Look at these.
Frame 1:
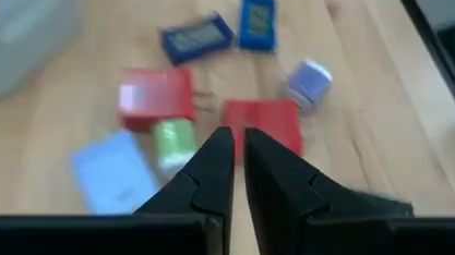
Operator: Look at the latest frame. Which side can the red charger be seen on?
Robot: Left
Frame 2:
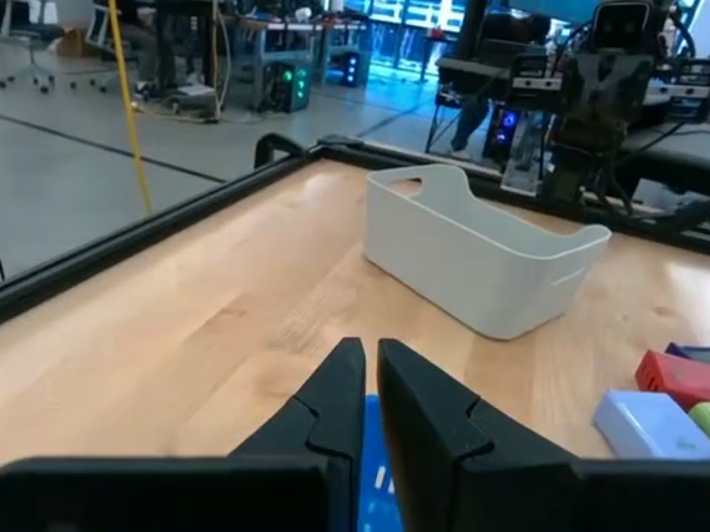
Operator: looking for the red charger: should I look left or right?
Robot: Right
